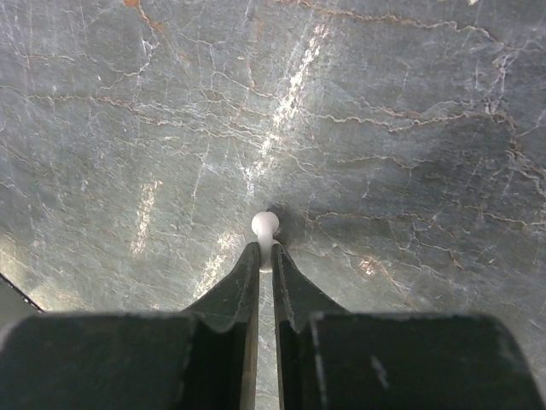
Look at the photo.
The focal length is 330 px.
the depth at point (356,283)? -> It's about 15.4 centimetres away.
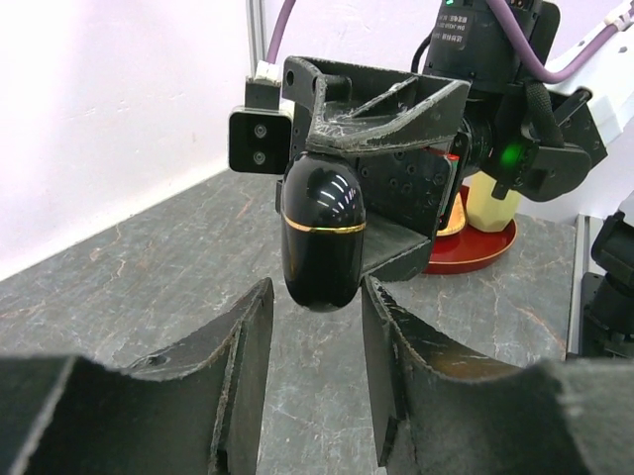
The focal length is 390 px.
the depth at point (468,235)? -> It's about 65.3 centimetres away.
